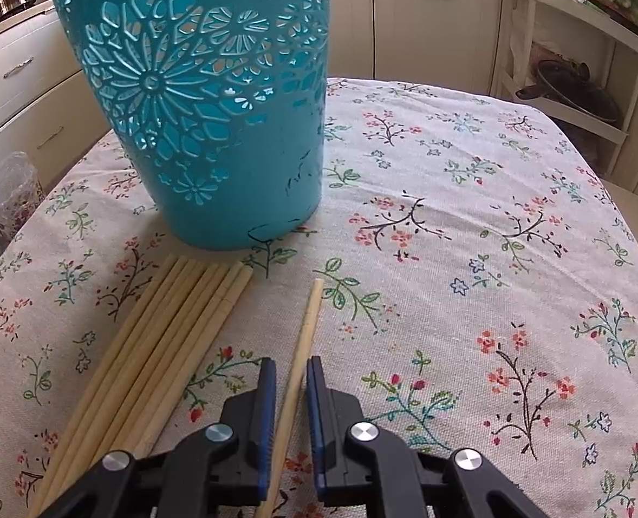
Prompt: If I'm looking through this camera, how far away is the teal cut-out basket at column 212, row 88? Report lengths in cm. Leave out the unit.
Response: 10

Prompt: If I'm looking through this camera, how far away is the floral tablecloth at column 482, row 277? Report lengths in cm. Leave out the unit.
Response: 15

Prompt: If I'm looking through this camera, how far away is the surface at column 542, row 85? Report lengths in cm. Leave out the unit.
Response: 59

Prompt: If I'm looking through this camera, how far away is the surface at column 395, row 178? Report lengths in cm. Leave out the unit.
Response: 21

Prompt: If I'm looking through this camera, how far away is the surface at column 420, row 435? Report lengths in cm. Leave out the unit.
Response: 11

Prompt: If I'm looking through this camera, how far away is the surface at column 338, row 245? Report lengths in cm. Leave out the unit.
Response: 17

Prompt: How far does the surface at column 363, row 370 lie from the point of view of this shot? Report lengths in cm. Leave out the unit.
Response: 13

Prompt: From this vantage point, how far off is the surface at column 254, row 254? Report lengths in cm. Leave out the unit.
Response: 17

